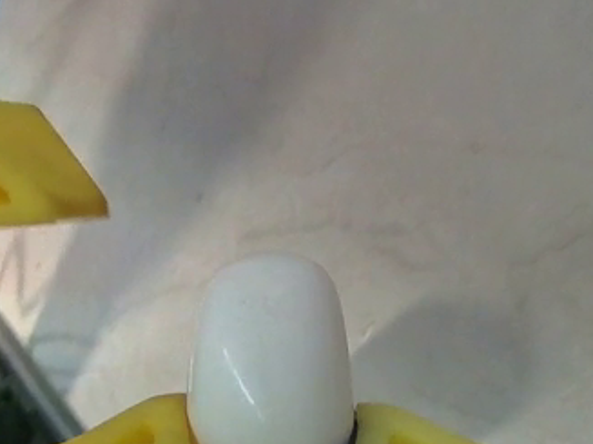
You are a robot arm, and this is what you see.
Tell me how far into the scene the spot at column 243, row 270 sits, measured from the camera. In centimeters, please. 9.4 cm
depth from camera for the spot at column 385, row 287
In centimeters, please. 30.7 cm
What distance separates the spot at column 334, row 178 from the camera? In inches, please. 13.1 in
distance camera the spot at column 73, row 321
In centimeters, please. 48.5 cm
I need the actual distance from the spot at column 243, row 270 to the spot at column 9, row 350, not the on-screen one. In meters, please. 0.502 m
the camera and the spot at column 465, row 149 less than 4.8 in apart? no
